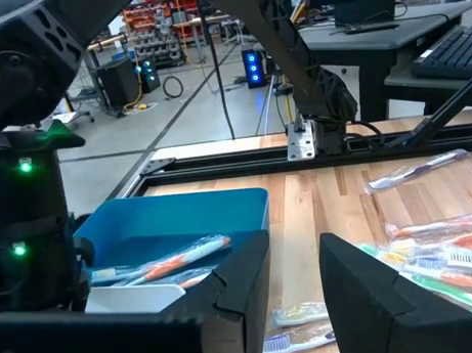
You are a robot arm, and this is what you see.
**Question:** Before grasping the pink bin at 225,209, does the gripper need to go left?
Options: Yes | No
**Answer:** Yes

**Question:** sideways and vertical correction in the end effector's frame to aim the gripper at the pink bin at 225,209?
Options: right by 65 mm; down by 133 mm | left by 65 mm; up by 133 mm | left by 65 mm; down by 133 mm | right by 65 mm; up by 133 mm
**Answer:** left by 65 mm; down by 133 mm

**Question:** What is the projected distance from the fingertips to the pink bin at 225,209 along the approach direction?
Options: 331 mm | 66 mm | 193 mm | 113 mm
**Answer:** 331 mm

